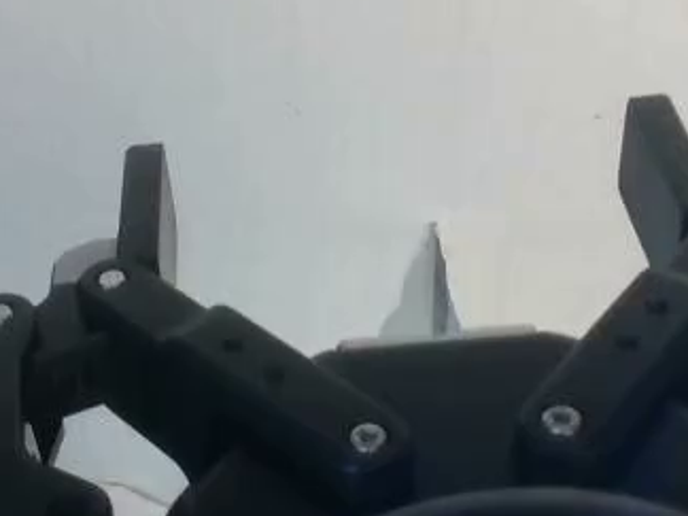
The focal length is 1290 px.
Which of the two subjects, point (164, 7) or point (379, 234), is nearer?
point (164, 7)

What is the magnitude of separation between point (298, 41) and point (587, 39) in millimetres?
136

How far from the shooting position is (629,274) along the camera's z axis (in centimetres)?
73.6

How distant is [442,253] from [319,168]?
8.6 centimetres

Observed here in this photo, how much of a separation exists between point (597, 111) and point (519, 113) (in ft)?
0.126

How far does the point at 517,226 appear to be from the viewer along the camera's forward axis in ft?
2.332

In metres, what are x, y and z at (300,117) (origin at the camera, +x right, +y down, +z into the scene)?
(-0.022, -0.071, 0.655)

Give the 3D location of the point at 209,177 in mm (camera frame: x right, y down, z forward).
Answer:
(-71, -43, 679)

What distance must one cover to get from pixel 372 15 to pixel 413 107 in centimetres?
5.7

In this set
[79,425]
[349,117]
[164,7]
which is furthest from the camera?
[79,425]

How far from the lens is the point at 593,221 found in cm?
71.0

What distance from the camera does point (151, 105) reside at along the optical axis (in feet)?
2.122

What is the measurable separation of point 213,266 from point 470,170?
0.501 ft

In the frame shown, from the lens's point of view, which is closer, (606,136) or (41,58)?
(41,58)

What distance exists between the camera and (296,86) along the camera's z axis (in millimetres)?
642

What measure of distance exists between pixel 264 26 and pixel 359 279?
17.4 centimetres

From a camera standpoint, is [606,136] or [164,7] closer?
[164,7]

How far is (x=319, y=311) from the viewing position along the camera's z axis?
2.461ft

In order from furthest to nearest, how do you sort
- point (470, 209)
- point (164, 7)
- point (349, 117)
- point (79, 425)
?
1. point (79, 425)
2. point (470, 209)
3. point (349, 117)
4. point (164, 7)

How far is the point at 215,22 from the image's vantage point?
61.6 cm

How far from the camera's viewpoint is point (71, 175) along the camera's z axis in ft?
2.215

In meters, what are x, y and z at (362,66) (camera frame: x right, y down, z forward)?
(0.008, -0.093, 0.636)

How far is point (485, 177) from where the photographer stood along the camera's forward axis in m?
0.687
